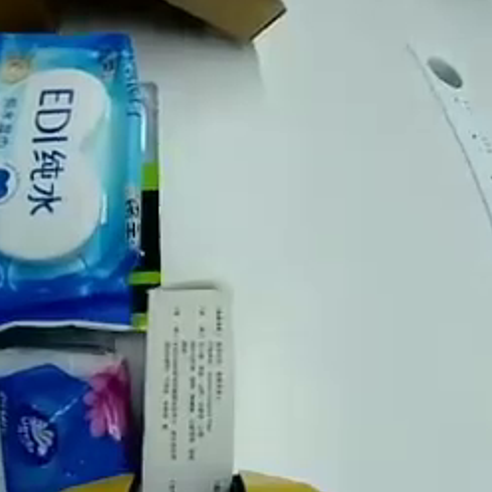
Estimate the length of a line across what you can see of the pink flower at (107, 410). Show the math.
Physical span ≈ 2.4 cm
Edges: (107, 369), (107, 435)
Span in pixels = 435 − 369 = 66 px
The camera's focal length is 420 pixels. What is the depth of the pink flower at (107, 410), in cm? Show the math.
Distance = focal length × physical span ÷ span in pixels = 420 × 2.4 ÷ 66 = 15.3 cm
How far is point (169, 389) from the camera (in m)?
0.13
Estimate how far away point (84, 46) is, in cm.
20.3
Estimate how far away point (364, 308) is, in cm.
20.8
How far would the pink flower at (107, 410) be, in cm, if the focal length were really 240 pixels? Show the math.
Distance = focal length × physical span ÷ span in pixels = 240 × 2.4 ÷ 66 = 8.7 cm
